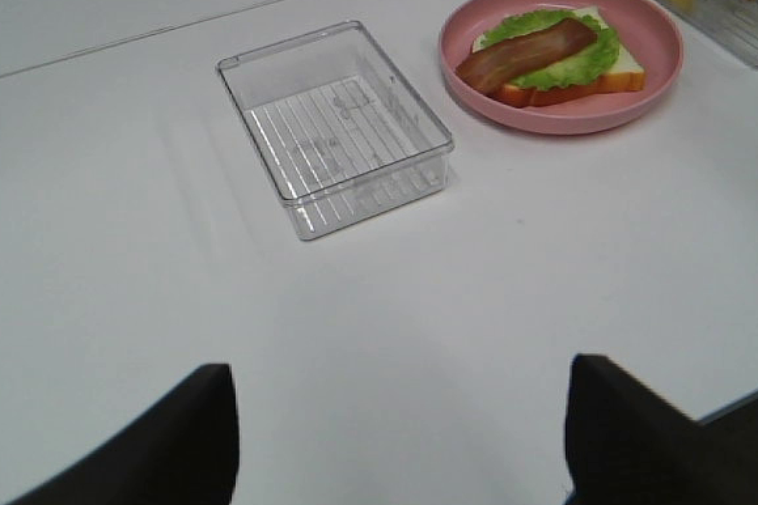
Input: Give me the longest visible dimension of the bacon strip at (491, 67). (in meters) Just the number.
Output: 0.118
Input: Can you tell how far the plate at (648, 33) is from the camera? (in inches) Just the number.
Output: 23.2
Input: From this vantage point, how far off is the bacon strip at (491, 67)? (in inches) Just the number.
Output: 21.5
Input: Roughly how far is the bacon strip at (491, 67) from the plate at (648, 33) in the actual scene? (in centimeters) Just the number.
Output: 15.9
